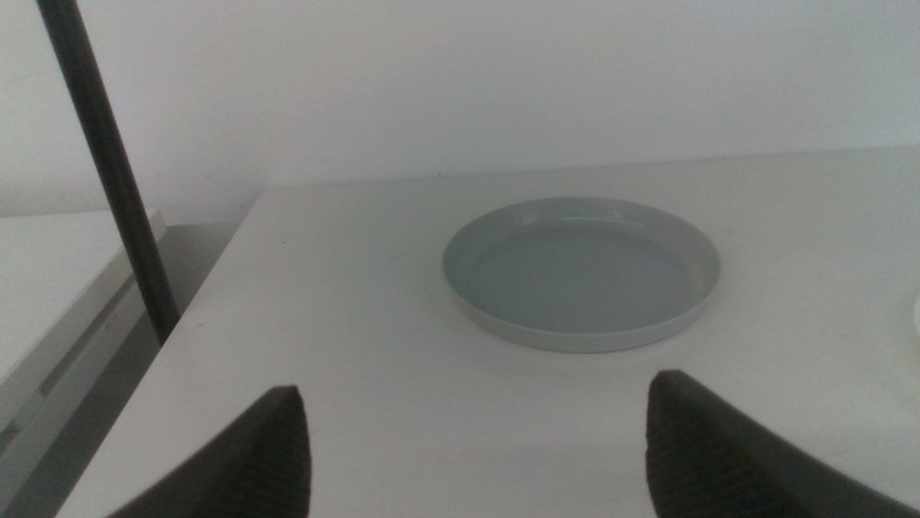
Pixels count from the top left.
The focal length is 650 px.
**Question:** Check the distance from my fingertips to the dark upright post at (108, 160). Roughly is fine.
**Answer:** 362 millimeters

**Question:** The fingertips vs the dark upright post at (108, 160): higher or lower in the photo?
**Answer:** lower

